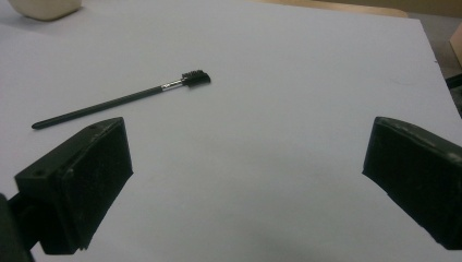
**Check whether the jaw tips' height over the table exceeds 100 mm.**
no

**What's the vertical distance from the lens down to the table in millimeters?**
The camera is at 142 mm.

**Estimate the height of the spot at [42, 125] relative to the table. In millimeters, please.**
It's 0 mm up.

